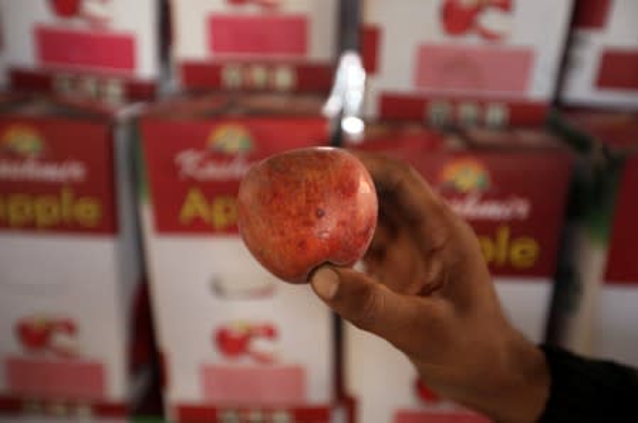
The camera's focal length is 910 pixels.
Ranking pixel x=489, y=233 and pixel x=471, y=344 by depth, the farther comes out as pixel x=489, y=233.
From the viewpoint of this photo, pixel x=328, y=213 is 47 centimeters away.
The red apple at x=307, y=210 appears at a camera distance of 46 centimeters.
Pixel x=145, y=118 sits 69 centimeters from the camera.
Pixel x=489, y=233 and the red apple at x=307, y=210 sit about 26 centimeters from each other.
Pixel x=328, y=213 and pixel x=145, y=118 sit about 27 centimeters from each other.
